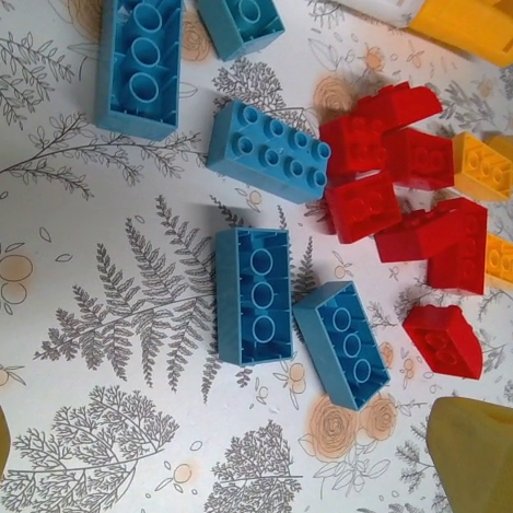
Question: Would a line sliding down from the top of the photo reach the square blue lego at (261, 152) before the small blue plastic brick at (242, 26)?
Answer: No

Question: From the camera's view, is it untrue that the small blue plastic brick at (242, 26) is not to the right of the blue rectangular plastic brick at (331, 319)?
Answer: No

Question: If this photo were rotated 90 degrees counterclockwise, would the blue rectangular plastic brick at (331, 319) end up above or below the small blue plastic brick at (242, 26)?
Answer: Above

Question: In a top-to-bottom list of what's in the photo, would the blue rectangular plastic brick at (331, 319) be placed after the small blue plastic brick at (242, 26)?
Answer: Yes

